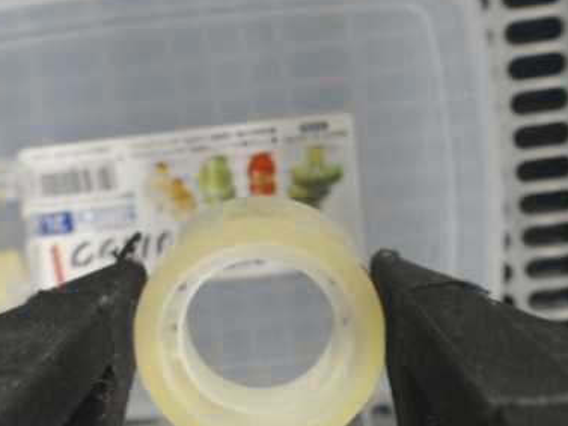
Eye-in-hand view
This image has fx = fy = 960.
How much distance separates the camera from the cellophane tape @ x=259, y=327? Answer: 0.34 m
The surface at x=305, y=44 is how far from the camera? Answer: 0.32 m
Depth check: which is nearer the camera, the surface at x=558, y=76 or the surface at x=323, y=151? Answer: the surface at x=323, y=151
